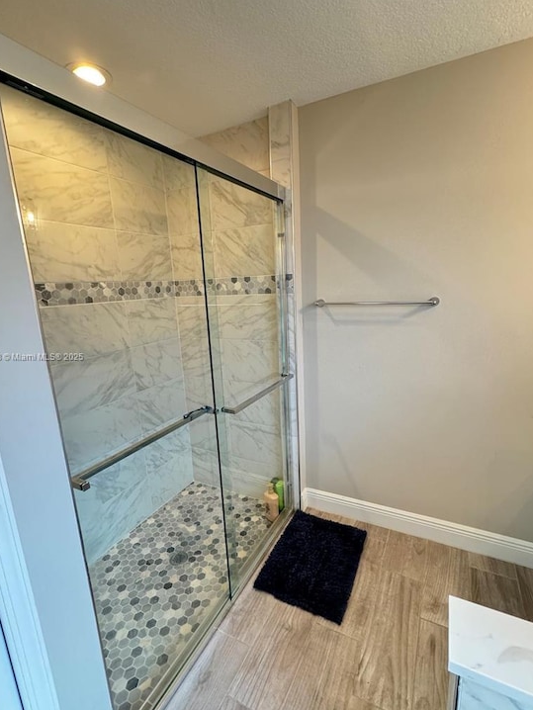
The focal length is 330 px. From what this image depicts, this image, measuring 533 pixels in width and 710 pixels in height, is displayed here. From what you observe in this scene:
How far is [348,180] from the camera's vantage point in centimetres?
166

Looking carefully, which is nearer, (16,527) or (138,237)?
(16,527)

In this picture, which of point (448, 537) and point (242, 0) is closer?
point (242, 0)

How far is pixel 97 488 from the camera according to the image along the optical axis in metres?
1.75

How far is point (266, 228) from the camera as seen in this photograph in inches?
71.9

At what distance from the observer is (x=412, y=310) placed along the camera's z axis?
162 centimetres

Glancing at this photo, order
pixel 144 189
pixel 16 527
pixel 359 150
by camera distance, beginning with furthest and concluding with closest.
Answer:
pixel 144 189
pixel 359 150
pixel 16 527

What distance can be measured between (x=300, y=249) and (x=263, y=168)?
49cm

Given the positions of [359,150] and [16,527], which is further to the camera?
[359,150]

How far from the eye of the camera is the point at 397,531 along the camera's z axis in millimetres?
1861

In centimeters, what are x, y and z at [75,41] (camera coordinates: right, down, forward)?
(-69, -114, 122)

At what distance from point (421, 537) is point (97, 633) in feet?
5.32

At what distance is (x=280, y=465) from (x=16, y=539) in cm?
155

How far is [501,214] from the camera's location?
139 cm

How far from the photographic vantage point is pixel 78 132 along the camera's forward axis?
141 cm

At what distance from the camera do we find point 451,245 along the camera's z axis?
1.49 metres

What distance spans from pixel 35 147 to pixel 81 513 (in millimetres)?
1678

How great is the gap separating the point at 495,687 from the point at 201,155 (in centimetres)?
167

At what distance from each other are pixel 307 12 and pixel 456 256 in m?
1.08

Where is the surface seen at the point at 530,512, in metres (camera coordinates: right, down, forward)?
(1.24, 0.74, 1.53)

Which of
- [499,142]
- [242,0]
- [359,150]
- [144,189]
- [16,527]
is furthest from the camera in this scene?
[144,189]

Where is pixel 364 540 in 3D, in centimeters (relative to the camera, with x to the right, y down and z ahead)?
(54, 102, 180)

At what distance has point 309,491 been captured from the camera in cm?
208
